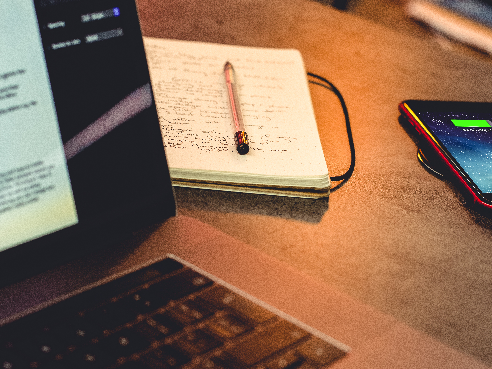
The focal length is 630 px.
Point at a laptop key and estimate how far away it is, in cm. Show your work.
Pixel: (267, 342)
Edge pixels: (233, 356), (301, 328)
Span in pixels = sqrt((301 - 233)**2 + (356 - 328)**2) = 74 px
True span ~ 3.2 cm
Distance from the camera = focal length * true span / span in pixels = 630 * 3.2 / 74 = 27.2 cm
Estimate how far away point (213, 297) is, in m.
0.281
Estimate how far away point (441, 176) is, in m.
0.382
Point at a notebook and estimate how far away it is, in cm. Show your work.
Pixel: (261, 110)
Edge pixels: (144, 43), (328, 185)
Span in pixels = sqrt((328 - 144)**2 + (185 - 43)**2) = 232 px
True span ~ 14.4 cm
Distance from the camera = focal length * true span / span in pixels = 630 * 14.4 / 232 = 39.1 cm
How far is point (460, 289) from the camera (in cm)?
31.4
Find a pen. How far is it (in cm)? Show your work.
Pixel: (235, 110)
Edge pixels: (226, 61), (243, 154)
Span in pixels = sqrt((243 - 226)**2 + (154 - 61)**2) = 95 px
True span ~ 5.7 cm
Distance from the camera = focal length * true span / span in pixels = 630 * 5.7 / 95 = 37.8 cm
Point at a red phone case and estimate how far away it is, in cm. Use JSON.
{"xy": [476, 195], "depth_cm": 35.4}
